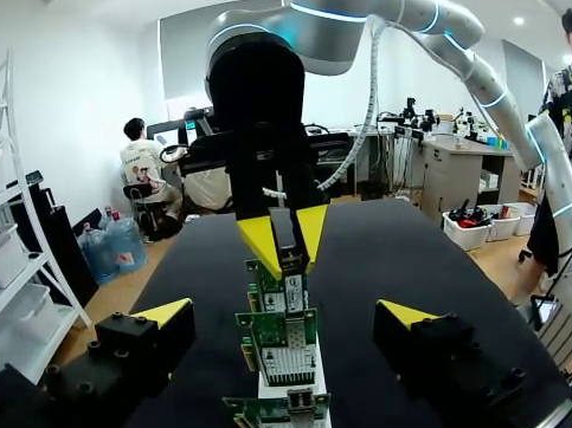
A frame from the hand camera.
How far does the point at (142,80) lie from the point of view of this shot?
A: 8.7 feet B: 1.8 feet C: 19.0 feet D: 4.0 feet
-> A
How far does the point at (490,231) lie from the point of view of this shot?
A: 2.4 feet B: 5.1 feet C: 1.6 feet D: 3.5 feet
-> B
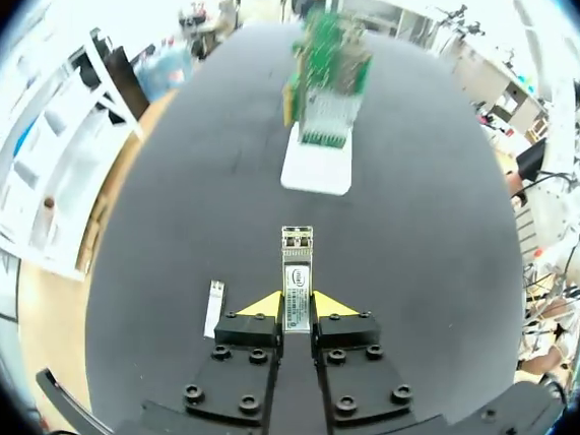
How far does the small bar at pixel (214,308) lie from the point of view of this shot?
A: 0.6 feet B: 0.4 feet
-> A
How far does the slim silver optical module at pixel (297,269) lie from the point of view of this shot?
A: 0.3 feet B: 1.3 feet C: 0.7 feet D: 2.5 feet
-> A
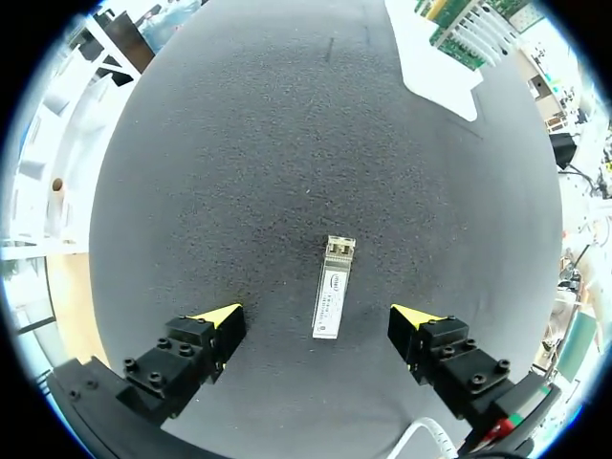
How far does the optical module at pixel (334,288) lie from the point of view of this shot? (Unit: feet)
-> 0.3 feet
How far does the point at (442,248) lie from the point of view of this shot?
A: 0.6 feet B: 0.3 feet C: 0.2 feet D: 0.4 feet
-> D
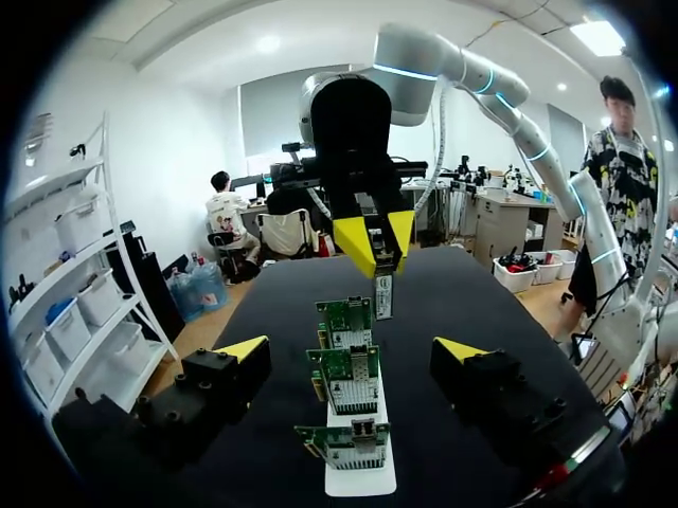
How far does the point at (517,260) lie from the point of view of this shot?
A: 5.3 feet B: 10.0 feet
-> A
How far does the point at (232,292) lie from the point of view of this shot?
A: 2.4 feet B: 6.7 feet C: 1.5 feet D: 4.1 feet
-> B
